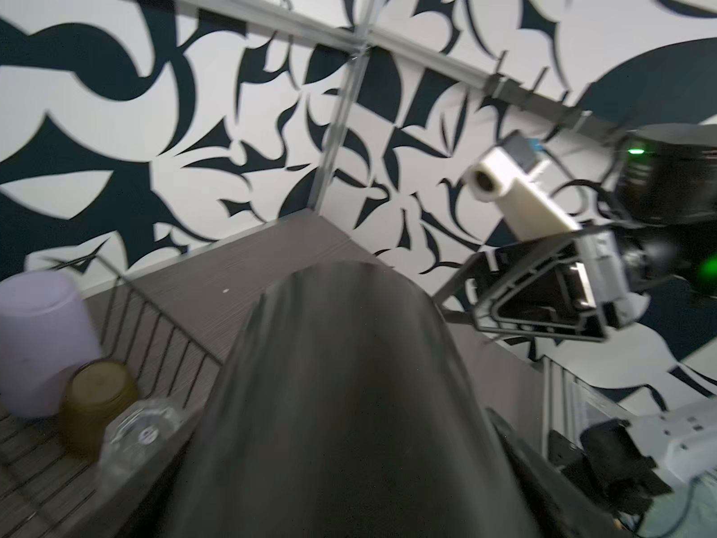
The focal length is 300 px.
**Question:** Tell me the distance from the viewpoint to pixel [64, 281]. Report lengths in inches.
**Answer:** It's roughly 11.0 inches from the lens.

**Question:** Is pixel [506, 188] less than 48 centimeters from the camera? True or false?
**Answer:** true

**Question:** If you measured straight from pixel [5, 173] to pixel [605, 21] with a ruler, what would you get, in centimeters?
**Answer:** That's roughly 90.9 centimeters.

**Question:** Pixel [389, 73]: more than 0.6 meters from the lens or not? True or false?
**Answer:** true

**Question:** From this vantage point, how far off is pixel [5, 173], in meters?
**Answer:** Roughly 0.327 meters.

